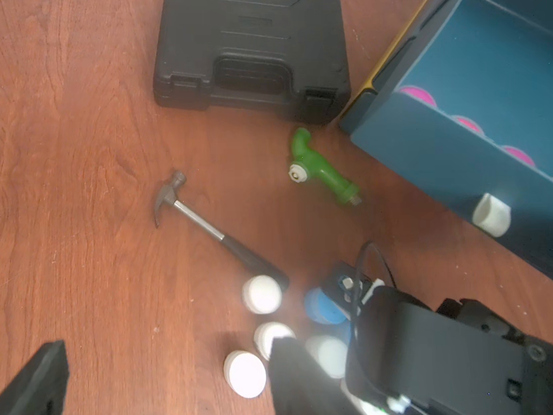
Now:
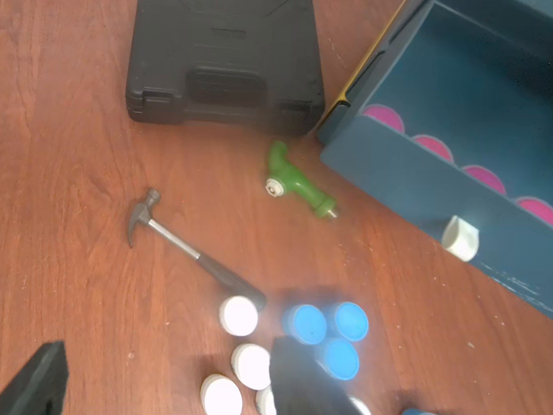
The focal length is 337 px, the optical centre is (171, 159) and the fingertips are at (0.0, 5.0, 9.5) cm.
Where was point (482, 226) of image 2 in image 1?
[514, 203]
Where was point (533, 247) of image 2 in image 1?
out of view
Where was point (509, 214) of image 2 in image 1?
[544, 190]
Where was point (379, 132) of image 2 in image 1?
[414, 111]
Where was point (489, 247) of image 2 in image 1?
[521, 223]
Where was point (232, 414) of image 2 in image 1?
[256, 387]
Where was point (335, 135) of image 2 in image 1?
[365, 118]
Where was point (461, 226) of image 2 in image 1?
[492, 203]
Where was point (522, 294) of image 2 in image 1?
[551, 273]
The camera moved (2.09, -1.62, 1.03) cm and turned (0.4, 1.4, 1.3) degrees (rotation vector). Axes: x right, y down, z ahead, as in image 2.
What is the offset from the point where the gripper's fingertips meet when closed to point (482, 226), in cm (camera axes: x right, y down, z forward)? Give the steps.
Same point in image 1: (514, 203)
Lens distortion: small
Corrected for the turn = (514, 203) rotated by (-0.4, -1.4, -1.3) degrees = (499, 197)
Parallax in y = 197 − 226 = -29 px
Pixels from centre = 197 − 159 = 38 px
Depth = (focal length × move down − pixels from centre × move ahead) / parallax = (337 × (-1.62) − 38 × 1.03) / (-29) = (-545.94 − 39.14) / (-29) = -585.08 / (-29) = 20.2 cm
Right of the camera ≈ 18.7 cm
Down from the camera ≈ 3.7 cm
From the fingertips = (right, down, depth) − fingertips = (18.7, 3.7, 20.2) − (0.0, 5.0, 9.5) = (18.7, -1.3, 10.7) cm
Between the fingers? no
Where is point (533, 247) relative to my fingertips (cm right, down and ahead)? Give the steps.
Same point in image 1: out of view, so can't triangulate
Depth by eye ≈ 19.1 cm
Right of the camera ≈ 20.6 cm
Down from the camera ≈ 4.6 cm
From the fingertips = (right, down, depth) − fingertips = (20.6, 4.6, 19.1) − (0.0, 5.0, 9.5) = (20.6, -0.4, 9.6) cm
Between the fingers? no
